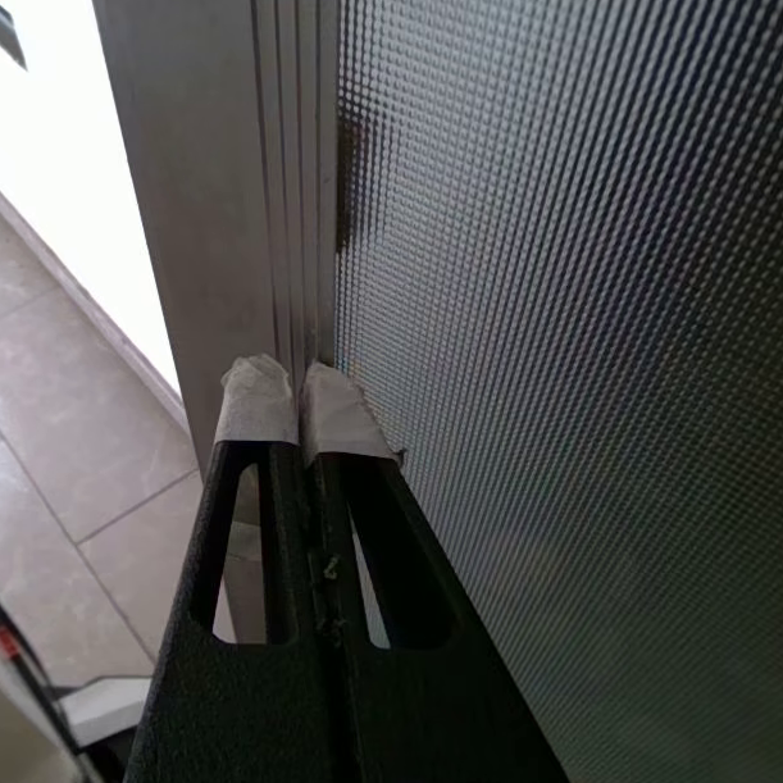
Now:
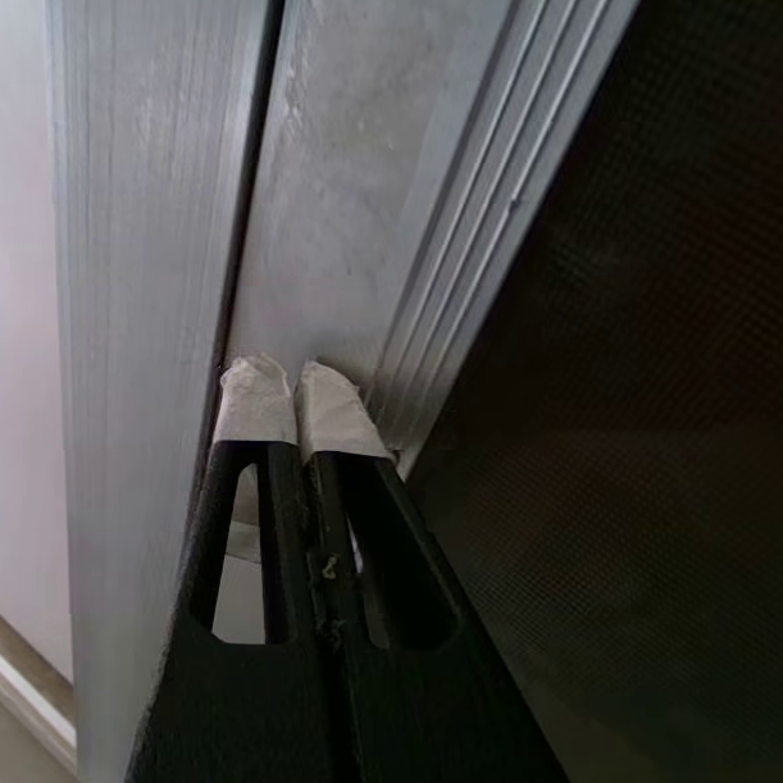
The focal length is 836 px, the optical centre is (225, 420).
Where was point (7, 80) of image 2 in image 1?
out of view
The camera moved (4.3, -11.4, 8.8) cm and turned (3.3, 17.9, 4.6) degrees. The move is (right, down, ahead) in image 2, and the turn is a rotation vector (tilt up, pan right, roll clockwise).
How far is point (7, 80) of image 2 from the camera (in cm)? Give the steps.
Match in image 1: out of view, so can't triangulate
Depth ≈ 47.0 cm
